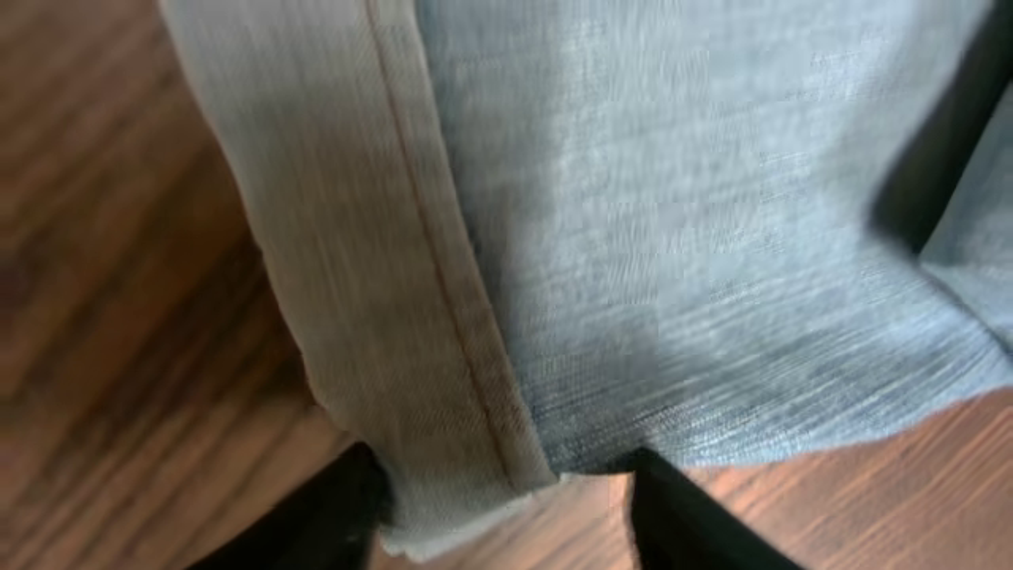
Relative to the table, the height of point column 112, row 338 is 0.0 cm.
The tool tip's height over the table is 2.3 cm.
